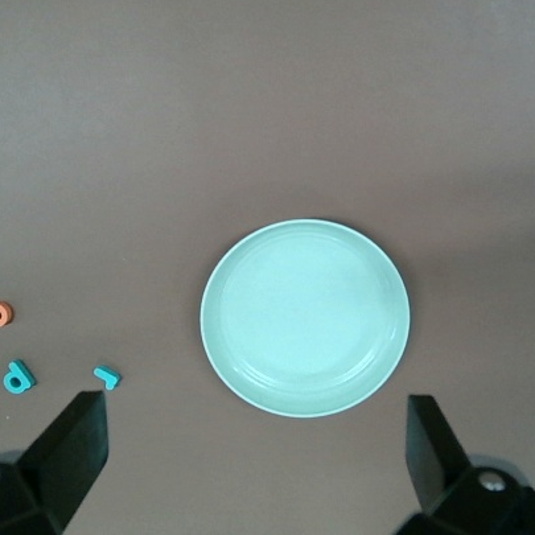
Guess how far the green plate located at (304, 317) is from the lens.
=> Approx. 19.9 inches
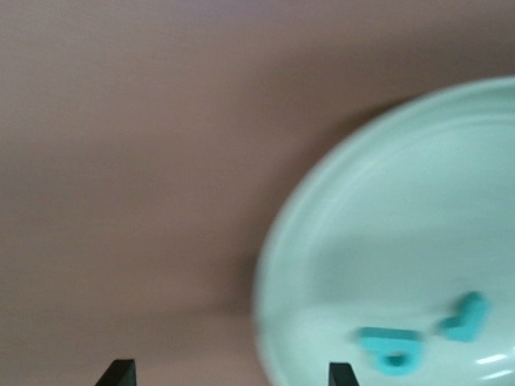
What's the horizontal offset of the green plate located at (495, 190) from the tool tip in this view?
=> Right 4.4 inches
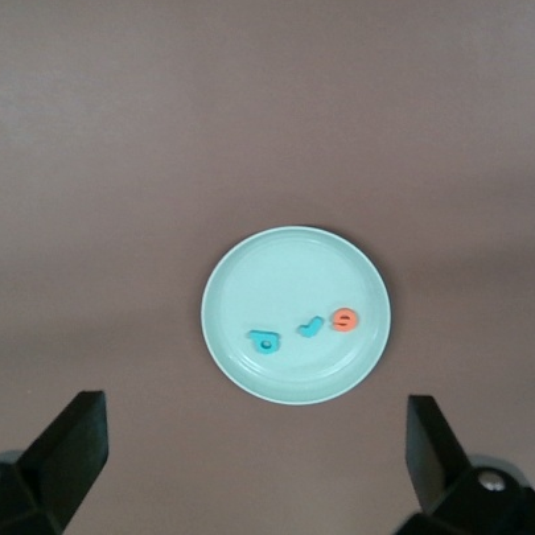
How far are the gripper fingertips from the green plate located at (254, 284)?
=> Approx. 15.4 inches
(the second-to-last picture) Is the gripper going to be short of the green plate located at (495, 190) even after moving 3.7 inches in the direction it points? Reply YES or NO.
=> NO
